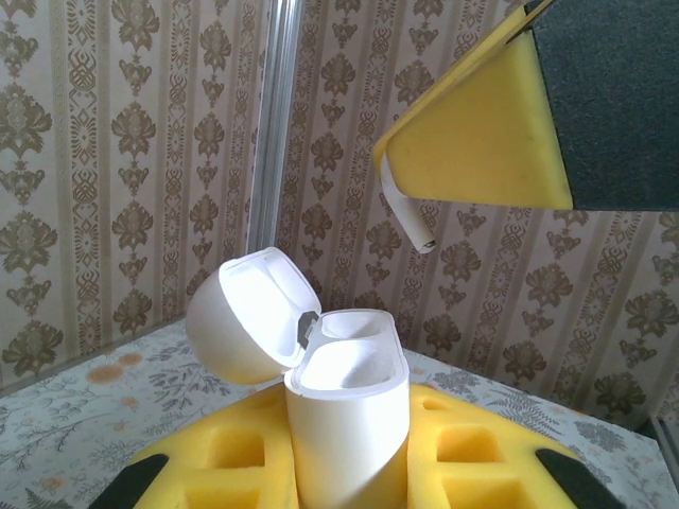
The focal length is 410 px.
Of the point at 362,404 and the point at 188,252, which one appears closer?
the point at 362,404

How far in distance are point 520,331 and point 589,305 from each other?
11.0 cm

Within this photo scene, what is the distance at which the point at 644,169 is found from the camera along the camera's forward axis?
79mm

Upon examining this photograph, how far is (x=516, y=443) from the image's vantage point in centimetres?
6.5

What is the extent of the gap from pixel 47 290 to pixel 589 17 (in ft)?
1.979

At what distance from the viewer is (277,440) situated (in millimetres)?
66

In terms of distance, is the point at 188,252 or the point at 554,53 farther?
the point at 188,252

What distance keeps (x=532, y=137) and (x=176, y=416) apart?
0.494 m

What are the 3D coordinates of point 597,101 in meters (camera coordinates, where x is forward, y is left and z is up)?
(0.076, -0.047, 0.029)

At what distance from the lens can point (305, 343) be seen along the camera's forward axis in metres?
0.078

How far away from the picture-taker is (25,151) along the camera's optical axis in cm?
44.7

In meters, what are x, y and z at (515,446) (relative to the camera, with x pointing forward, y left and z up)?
(0.064, -0.027, -0.030)

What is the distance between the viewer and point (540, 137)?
0.078 m

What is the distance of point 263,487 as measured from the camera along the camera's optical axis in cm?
5.5

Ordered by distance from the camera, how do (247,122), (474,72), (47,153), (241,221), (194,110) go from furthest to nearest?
1. (241,221)
2. (247,122)
3. (194,110)
4. (47,153)
5. (474,72)

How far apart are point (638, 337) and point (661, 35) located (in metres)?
0.674

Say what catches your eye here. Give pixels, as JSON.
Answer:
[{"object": "white earbud", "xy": [407, 216]}, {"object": "open charging case", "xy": [348, 387]}]

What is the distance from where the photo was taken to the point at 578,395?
657 millimetres
